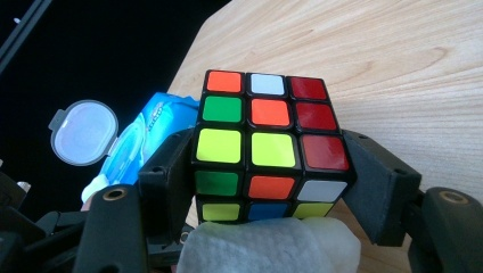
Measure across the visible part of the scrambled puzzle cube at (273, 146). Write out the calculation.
Actual size ≈ 5.4 cm
Endpoints: (194, 146), (344, 146)
Size in the image = 344 - 194 = 150 px
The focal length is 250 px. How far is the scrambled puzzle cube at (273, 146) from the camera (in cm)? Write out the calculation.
Depth = focal length * actual size / size in the image = 250 * 5.4 / 150 = 9.0 cm
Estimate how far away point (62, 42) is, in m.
0.873
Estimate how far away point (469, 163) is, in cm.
10.8
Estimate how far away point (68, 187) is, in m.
0.920
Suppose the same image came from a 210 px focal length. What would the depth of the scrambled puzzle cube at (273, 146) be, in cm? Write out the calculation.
Depth = focal length * actual size / size in the image = 210 * 5.4 / 150 = 7.6 cm
